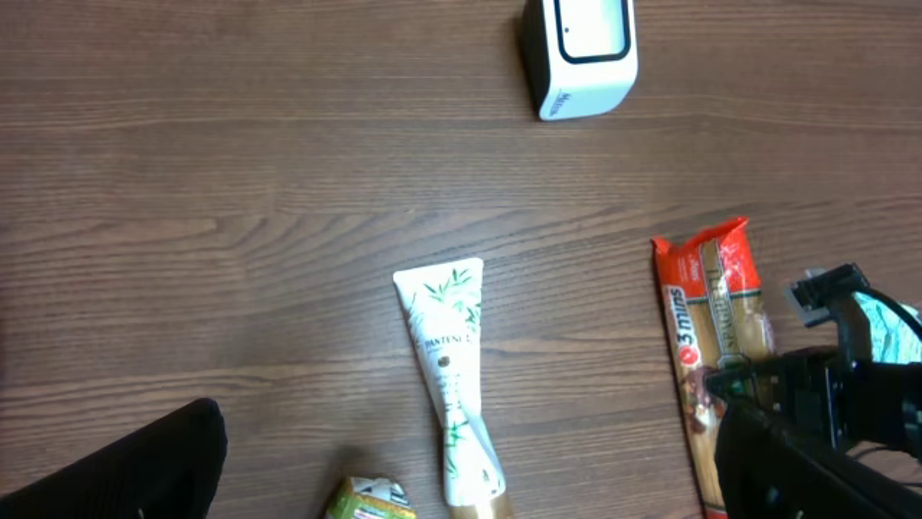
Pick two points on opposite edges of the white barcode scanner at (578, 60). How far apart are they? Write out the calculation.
True size: about 10.4 cm
Opposite edges: (525, 60), (637, 60)
Size in pixels = 637 - 525 = 112 px
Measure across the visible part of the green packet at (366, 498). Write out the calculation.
True size: about 5.1 cm
Opposite edges: (334, 498), (405, 498)
Size in pixels = 405 - 334 = 71 px
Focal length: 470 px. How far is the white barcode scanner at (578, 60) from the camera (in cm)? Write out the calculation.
Depth = focal length * true size / size in pixels = 470 * 10.4 / 112 = 43.6 cm
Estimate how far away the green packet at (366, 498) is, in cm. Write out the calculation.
Depth = focal length * true size / size in pixels = 470 * 5.1 / 71 = 33.8 cm
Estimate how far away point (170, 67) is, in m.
0.407
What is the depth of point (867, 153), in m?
0.548
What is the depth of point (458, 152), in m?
0.445
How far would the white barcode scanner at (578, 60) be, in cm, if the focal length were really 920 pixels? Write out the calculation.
Depth = focal length * true size / size in pixels = 920 * 10.4 / 112 = 85.4 cm
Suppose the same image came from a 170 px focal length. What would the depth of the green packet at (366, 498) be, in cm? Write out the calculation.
Depth = focal length * true size / size in pixels = 170 * 5.1 / 71 = 12.2 cm
